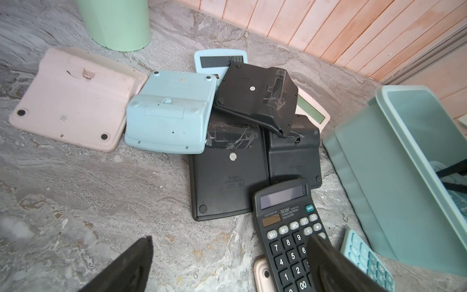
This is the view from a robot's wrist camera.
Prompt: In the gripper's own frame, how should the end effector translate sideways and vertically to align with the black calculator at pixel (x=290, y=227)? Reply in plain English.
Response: Move 9.3cm to the right and 12.2cm down.

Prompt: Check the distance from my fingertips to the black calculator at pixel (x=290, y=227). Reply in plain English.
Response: Distance is 18.8cm.

